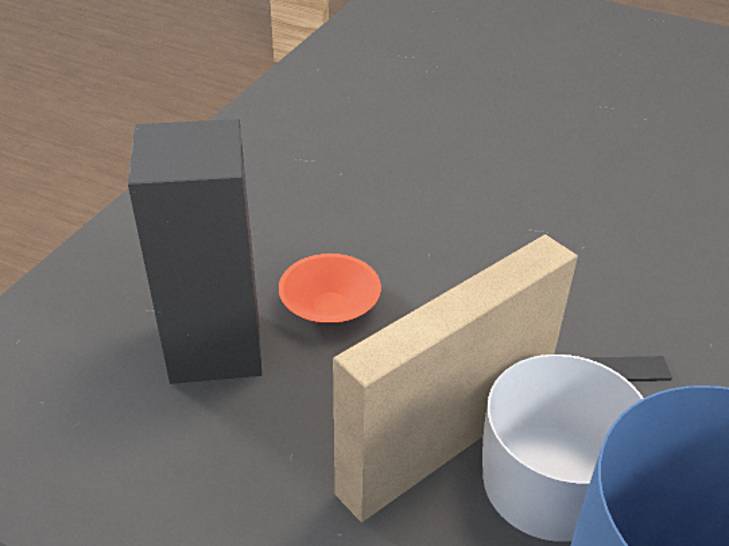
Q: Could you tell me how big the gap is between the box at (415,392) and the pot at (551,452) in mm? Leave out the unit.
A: 5
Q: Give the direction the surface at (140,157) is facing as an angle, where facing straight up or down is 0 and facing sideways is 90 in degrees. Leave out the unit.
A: 0
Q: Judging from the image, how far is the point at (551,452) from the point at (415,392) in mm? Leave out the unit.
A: 143
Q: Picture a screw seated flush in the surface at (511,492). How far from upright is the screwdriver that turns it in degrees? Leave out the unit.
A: 86
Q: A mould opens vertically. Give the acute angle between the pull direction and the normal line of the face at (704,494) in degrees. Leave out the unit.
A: 88
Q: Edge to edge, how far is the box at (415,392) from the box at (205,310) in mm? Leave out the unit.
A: 116
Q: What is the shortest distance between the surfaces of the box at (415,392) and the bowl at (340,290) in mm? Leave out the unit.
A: 104
